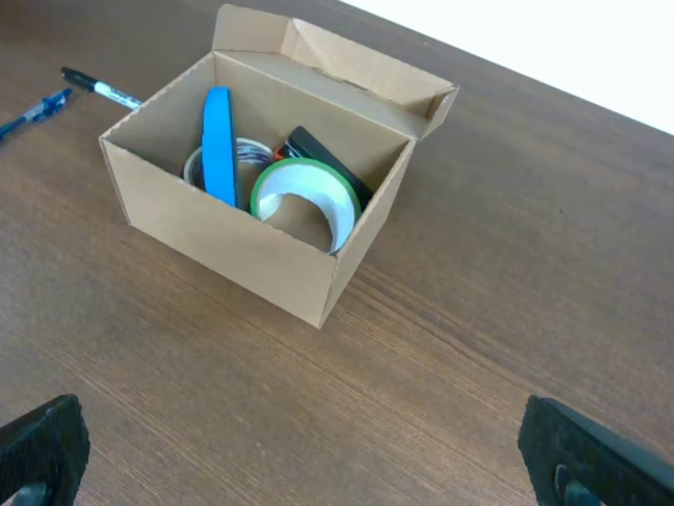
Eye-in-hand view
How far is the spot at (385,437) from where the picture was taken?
The range from the camera to the spot at (385,437) is 32.6 centimetres.
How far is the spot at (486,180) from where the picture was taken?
The range from the camera to the spot at (486,180) is 48.9 centimetres.
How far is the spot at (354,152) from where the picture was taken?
The range from the camera to the spot at (354,152) is 38.7 centimetres.
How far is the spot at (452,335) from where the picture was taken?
The range from the camera to the spot at (452,335) is 38.0 centimetres.
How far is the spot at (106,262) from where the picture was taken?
The range from the camera to the spot at (106,262) is 36.8 centimetres.
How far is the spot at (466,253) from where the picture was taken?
The range from the camera to the spot at (466,253) is 43.0 centimetres.
